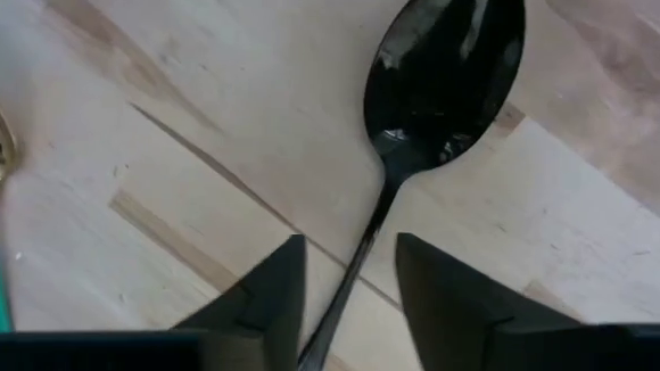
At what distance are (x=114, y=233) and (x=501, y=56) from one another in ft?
0.543

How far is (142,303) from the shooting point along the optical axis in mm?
165

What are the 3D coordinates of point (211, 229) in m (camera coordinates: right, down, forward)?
(-0.050, 0.018, 0.155)

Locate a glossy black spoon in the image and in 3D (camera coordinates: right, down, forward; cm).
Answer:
(445, 67), at (3.5, -3.6, 11.5)

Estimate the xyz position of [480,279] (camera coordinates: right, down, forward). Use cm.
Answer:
(3.1, 1.9, 7.7)

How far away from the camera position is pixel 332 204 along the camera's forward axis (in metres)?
0.146

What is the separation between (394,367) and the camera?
0.155 metres

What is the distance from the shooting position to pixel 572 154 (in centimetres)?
13.2

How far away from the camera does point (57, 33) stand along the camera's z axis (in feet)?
0.486

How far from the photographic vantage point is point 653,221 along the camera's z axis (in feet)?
0.436

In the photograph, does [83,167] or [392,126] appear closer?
[392,126]

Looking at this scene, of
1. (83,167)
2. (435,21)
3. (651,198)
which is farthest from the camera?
(83,167)

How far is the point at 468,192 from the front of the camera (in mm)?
139

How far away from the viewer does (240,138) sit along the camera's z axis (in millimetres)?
146

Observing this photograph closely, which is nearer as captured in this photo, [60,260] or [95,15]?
[95,15]

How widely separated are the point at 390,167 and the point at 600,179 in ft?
0.243

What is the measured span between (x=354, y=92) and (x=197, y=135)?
0.065 meters

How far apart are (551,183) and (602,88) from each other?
1.41 inches
